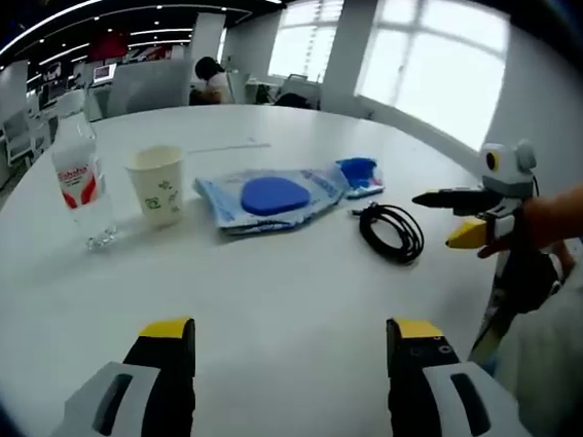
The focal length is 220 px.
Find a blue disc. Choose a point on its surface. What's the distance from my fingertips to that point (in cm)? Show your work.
Where the fingertips would meet: pixel (299, 300), depth ≈ 12.4 cm
Blue disc: pixel (267, 196), depth ≈ 30.2 cm
Ahead = object depth - fingertip depth = 30.2 - 12.4 = 17.8 cm
Right of the fingertips ≈ -4.7 cm
Down from the fingertips ≈ -7.8 cm
Distance = √(ahead² + right² + down²) = √(17.8² + (-4.7)² + (-7.8)²) = 20.0 cm
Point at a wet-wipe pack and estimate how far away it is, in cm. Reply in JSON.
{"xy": [314, 189], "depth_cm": 35.3}
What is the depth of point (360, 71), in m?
2.294
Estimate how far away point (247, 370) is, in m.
0.136
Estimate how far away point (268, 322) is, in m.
0.176
